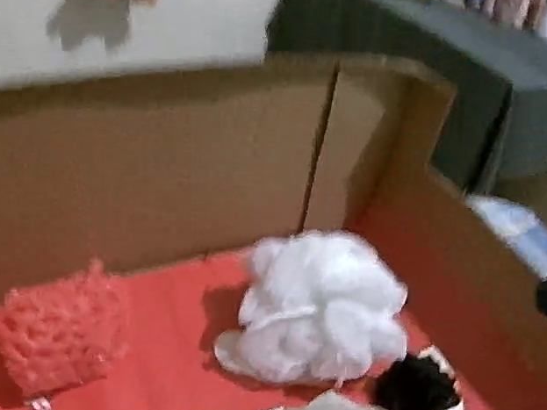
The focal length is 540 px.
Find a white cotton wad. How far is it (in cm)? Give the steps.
Pixel: (319, 307)
Edges: (241, 307), (401, 307)
Size in pixels = 401 - 241 = 160 px
Physical size ≈ 8.8 cm
Depth = focal length * physical size / size in pixels = 540 * 8.8 / 160 = 29.7 cm
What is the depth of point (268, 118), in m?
0.301
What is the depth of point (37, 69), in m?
1.079
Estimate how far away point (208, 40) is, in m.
1.195
